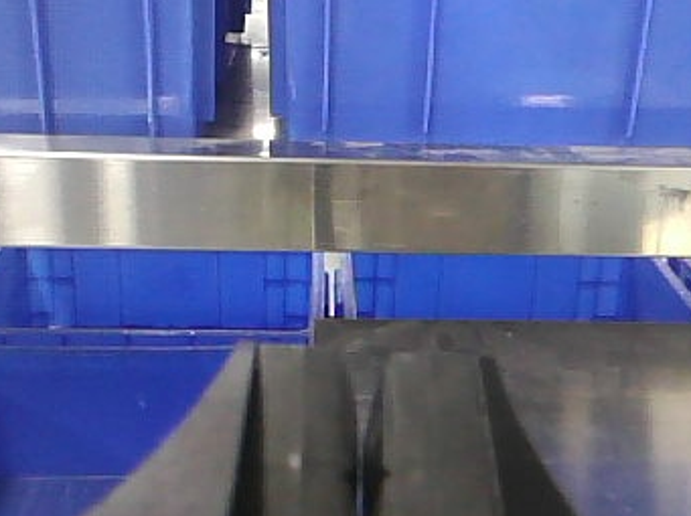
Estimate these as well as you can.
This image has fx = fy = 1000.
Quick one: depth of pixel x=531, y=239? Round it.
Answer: roughly 24 in
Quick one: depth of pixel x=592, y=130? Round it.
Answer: roughly 24 in
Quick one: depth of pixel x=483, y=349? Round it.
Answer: roughly 24 in
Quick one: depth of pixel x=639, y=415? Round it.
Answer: roughly 21 in
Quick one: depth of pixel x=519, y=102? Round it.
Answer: roughly 24 in
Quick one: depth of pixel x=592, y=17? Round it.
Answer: roughly 23 in
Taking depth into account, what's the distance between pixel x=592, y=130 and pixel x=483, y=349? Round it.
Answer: roughly 6 in
